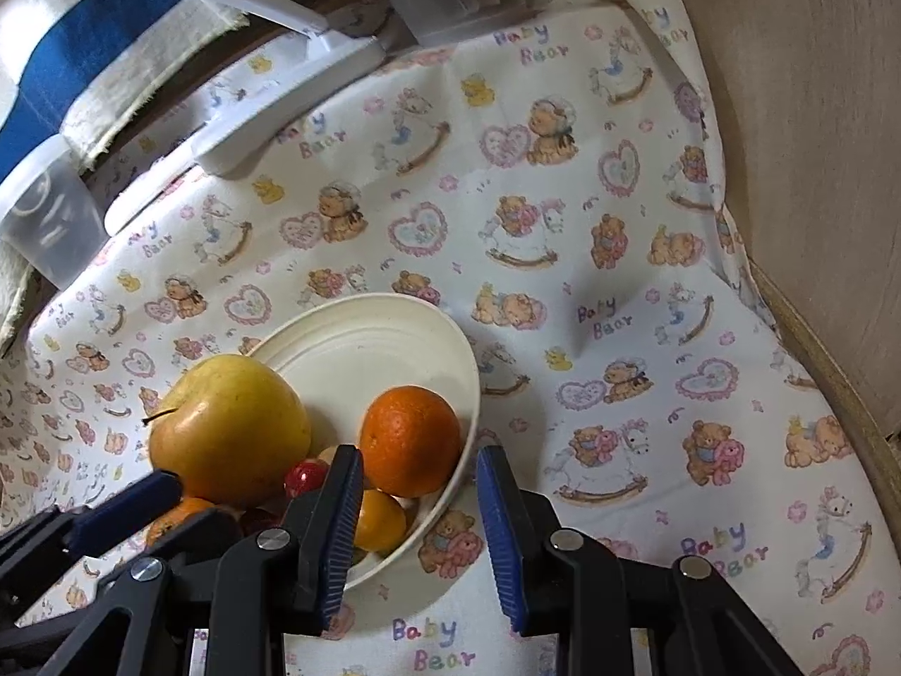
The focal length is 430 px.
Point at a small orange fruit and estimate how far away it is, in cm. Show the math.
Location: (410, 447)
Endpoints: (397, 495), (423, 388)
Size in the image = √((423 - 397)² + (495 - 388)²) = 110 px
Real size ≈ 4.8 cm
Depth = focal length · real size / size in the image = 430 · 4.8 / 110 = 18.8 cm
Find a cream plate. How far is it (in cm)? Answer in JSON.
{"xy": [351, 348], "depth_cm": 27.7}
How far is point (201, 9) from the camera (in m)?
0.227
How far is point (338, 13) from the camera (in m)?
0.251
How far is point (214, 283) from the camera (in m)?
0.274
